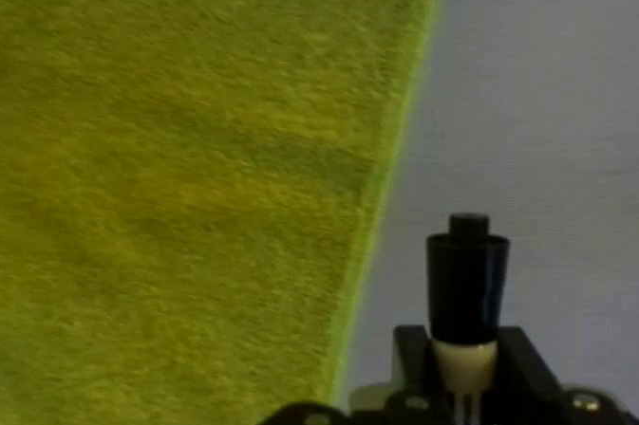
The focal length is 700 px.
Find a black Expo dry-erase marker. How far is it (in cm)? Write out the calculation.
Location: (465, 251)
Edge pixels: (430, 332), (496, 337)
Span in pixels = √((496 − 430)² + (337 − 332)²) = 66 px
Physical span ≈ 1.5 cm
Depth = focal length × physical span ÷ span in pixels = 700 × 1.5 ÷ 66 = 15.9 cm
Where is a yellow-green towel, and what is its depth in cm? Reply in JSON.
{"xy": [64, 121], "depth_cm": 24.3}
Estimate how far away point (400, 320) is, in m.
0.243
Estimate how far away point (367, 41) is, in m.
0.224
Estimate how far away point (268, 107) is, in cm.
23.2
